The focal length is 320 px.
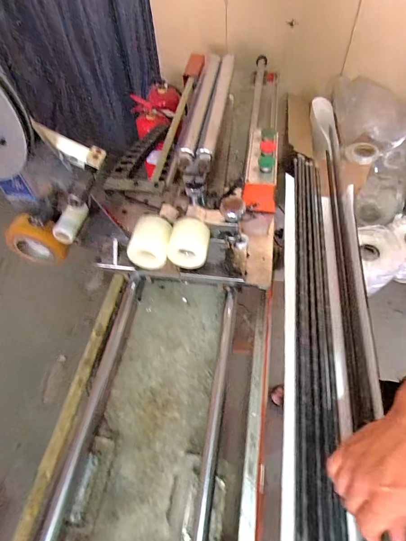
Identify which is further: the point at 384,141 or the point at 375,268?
the point at 384,141

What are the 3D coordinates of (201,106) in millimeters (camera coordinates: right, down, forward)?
(-5, -659, 1286)

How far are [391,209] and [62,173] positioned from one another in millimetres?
1703

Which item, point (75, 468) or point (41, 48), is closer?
point (75, 468)

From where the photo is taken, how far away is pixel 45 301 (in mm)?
1691

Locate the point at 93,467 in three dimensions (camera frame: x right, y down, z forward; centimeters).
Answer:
(-19.7, 35.6, 57.6)

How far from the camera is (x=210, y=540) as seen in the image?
1.662 ft

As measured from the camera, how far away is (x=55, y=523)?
0.534 meters

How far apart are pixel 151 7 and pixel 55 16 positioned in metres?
0.512

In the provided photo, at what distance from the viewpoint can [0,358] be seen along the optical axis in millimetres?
1571

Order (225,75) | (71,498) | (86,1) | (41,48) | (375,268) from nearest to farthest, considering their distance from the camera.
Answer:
(71,498)
(225,75)
(375,268)
(86,1)
(41,48)

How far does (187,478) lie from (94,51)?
7.026ft

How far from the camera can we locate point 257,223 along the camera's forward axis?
0.812 metres

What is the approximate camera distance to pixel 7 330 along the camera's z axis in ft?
5.290

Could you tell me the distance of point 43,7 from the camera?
1663 millimetres

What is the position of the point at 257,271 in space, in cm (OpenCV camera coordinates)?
(12.0, 0.2, 70.2)

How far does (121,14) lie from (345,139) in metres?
1.412

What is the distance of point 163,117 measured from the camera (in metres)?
1.686

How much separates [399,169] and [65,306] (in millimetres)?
1971

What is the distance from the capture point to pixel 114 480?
57.0cm

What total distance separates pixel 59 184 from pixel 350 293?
65.6 centimetres

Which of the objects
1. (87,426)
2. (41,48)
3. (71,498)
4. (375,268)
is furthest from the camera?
(41,48)

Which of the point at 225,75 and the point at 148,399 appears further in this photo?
the point at 225,75
